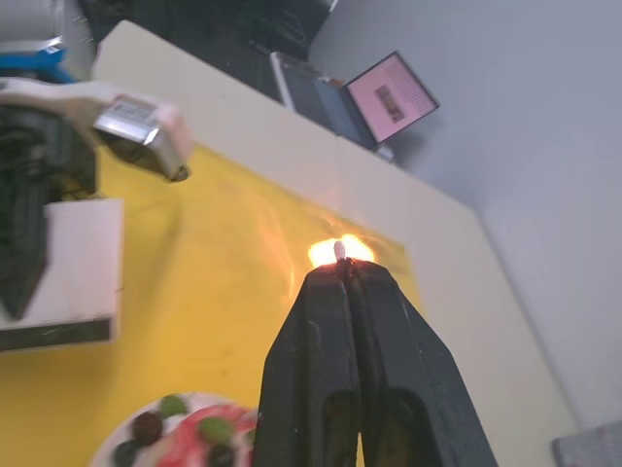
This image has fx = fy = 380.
**Question:** How far back from the lens is the spot at (170, 119) (meters)? Digits only.
**Answer:** 0.221

**Question:** How far back from the lens is the spot at (307, 226) (meters)? Digits only.
**Answer:** 0.478

**Question:** How far back from the lens is the spot at (168, 401) (meters)? Digits only.
**Answer:** 0.220

**Question:** How far back from the lens is the spot at (382, 364) (meters)? Digits only.
**Answer:** 0.061

